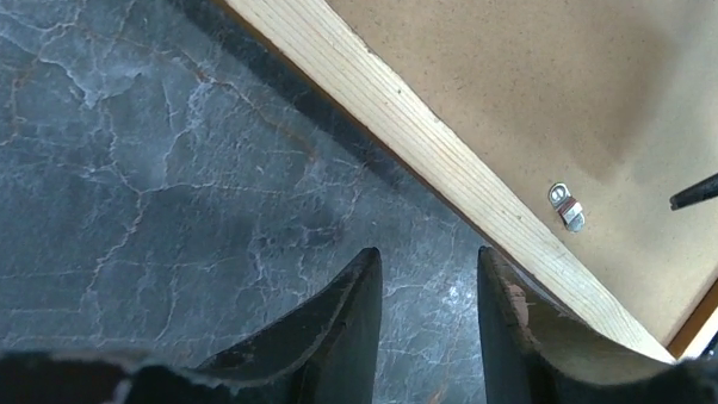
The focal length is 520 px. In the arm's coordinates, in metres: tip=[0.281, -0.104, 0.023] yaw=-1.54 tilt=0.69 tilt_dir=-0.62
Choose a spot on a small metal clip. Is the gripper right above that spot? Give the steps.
Small metal clip: pixel (564, 203)
Going straight down, the gripper lands at: (401, 236)
Offset right in the image ≈ 0.058 m
Offset up in the image ≈ 0.004 m
Image right, in the arm's axes = (cos(yaw), sin(yaw)) = (cos(-1.54), sin(-1.54)) = (0.031, -1.000)
Image up, in the arm's axes = (-sin(yaw), cos(yaw)) = (1.000, 0.031)
Move = offset right × image right + offset up × image up = 0.058 × (0.031, -1.000) + 0.004 × (1.000, 0.031) = (0.006, -0.058) m
New position = tip + move = (0.281, -0.104) + (0.006, -0.058) = (0.287, -0.162) m
Length of the move = √(0.006² + (-0.058)²) = 0.058 m
Lined up (within 0.02 m)? 0.058 ≥ 0.02, so no
